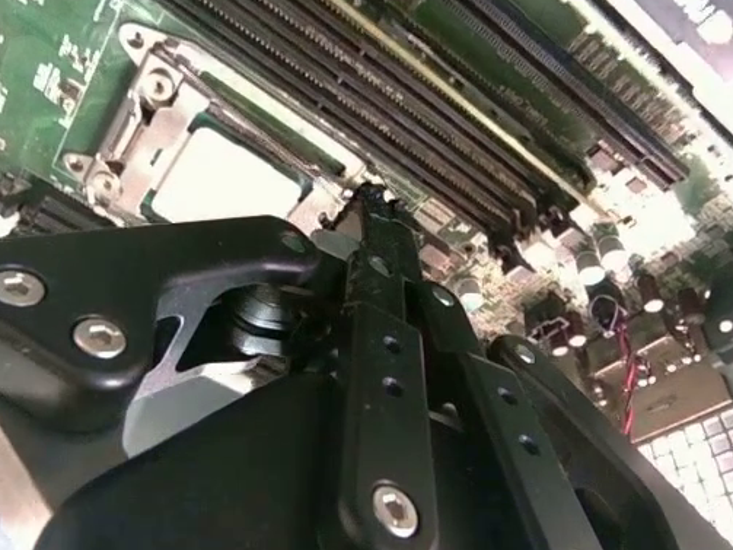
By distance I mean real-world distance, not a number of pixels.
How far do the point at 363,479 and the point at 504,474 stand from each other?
0.071 ft

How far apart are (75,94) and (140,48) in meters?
0.031

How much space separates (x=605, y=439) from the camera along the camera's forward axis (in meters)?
0.102

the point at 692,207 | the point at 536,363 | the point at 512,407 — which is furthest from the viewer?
the point at 692,207

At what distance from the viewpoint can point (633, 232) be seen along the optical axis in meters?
0.193

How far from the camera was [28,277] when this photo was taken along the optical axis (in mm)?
70

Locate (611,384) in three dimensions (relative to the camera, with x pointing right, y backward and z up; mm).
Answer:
(91, -222, -41)

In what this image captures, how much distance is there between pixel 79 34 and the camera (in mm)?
162

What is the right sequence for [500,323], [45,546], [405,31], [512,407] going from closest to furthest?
[45,546], [512,407], [405,31], [500,323]

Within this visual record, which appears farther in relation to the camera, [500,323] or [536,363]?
[500,323]

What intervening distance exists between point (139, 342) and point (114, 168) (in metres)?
0.137

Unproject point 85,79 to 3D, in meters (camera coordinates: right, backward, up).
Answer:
(-0.087, -0.172, 0.060)

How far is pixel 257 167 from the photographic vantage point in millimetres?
179

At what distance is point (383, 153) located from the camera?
17.7 centimetres

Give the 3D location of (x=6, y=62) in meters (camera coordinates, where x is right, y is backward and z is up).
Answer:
(-0.111, -0.170, 0.066)

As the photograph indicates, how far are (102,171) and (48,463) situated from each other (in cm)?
14.6

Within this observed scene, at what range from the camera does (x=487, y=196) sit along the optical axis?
7.16 inches

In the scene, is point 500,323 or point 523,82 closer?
point 523,82

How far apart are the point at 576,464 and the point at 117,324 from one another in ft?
0.251

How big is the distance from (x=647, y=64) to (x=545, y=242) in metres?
0.096

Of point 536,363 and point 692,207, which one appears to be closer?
point 536,363

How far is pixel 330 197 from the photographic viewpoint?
7.33 inches

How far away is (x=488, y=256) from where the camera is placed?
206 mm
